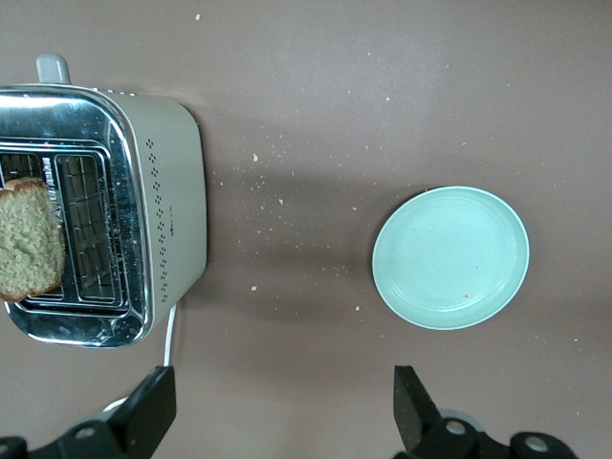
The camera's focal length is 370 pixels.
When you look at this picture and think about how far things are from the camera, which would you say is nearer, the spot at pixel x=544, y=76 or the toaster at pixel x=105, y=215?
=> The toaster at pixel x=105, y=215.
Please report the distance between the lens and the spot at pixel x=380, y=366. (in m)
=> Roughly 0.559m from the viewpoint.
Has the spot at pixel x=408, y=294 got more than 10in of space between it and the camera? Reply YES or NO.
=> YES.
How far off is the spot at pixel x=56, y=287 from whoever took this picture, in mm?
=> It's roughly 359mm from the lens.
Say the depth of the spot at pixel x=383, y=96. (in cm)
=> Estimated at 44.9cm.
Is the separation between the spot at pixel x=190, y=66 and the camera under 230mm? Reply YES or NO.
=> NO.
